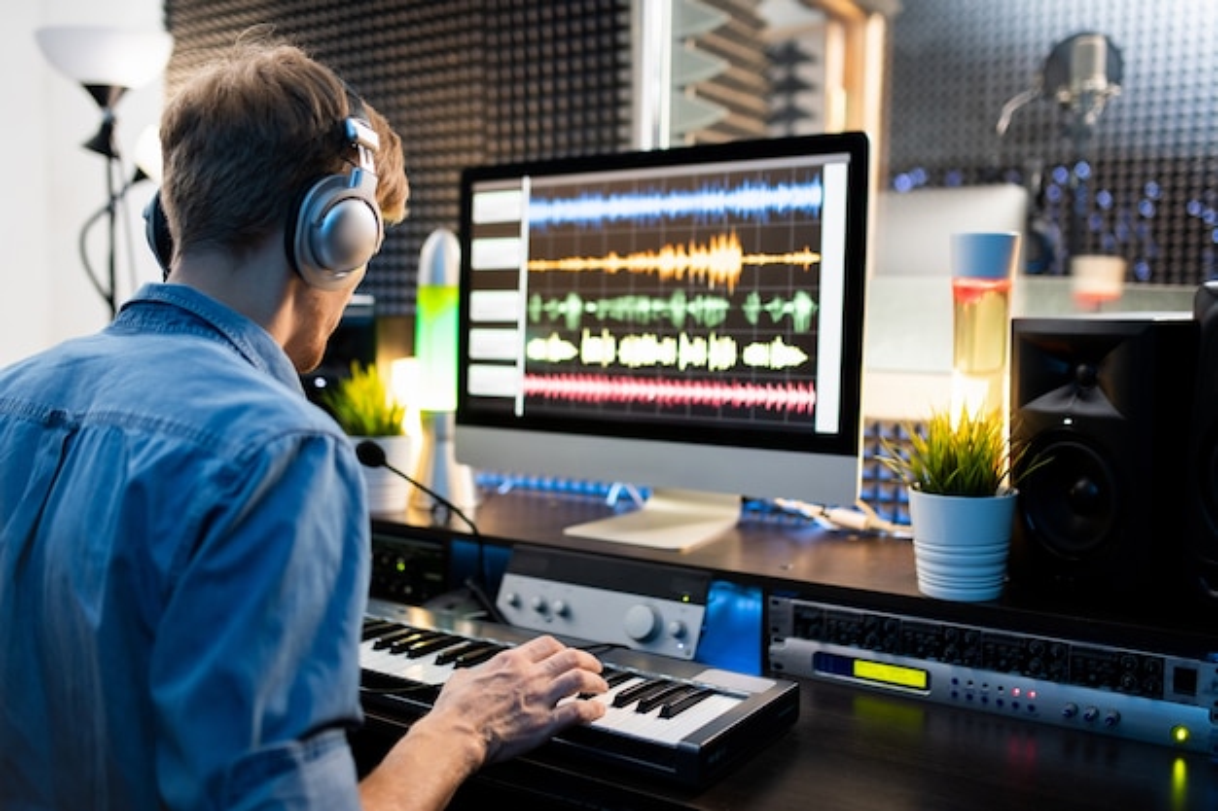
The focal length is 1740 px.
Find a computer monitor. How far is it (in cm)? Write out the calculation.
Location: (670, 327)
Endpoints: (460, 351), (860, 304)
Size in pixels = √((860 - 460)² + (351 - 304)²) = 403 px
Physical size ≈ 58.1 cm
Depth = focal length × physical size / size in pixels = 1740 × 58.1 / 403 = 250.9 cm
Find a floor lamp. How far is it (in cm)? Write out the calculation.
Location: (106, 88)
Endpoints: (102, 26), (113, 314)
Size in pixels = √((113 - 102)² + (314 - 26)²) = 288 px
Physical size ≈ 56.0 cm
Depth = focal length × physical size / size in pixels = 1740 × 56.0 / 288 = 338.3 cm
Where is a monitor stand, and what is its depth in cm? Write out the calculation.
Location: (666, 520)
Endpoints: (565, 533), (738, 510)
Size in pixels = √((738 - 565)² + (533 - 510)²) = 175 px
Physical size ≈ 25.9 cm
Depth = focal length × physical size / size in pixels = 1740 × 25.9 / 175 = 257.5 cm
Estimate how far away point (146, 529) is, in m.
1.694
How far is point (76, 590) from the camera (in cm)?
173.1
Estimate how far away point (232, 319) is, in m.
1.842
